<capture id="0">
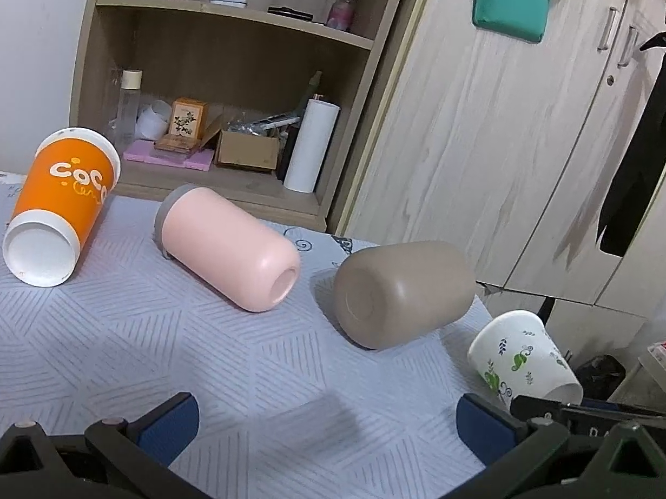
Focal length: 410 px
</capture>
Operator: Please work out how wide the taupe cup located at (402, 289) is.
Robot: about 2.8 inches
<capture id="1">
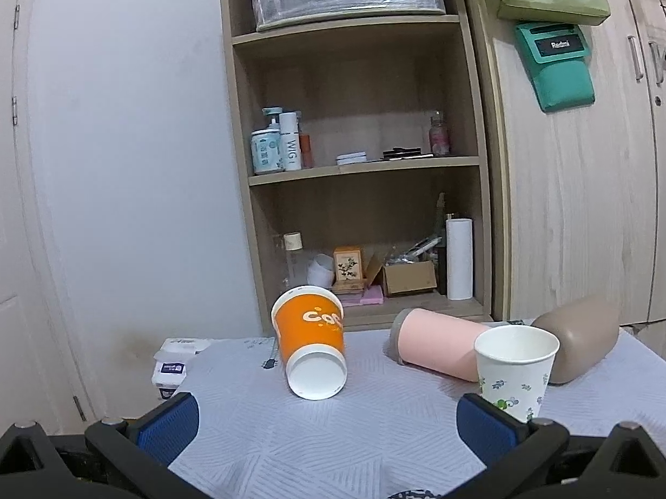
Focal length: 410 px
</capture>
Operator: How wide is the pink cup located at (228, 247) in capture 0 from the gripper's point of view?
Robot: about 2.3 inches
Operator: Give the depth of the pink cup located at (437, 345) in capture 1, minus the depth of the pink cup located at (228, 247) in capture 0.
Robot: 4.9 inches
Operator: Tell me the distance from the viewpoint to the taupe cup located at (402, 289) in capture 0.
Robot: about 10.3 inches
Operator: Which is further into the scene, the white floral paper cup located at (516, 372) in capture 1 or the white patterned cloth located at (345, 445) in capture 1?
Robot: the white patterned cloth
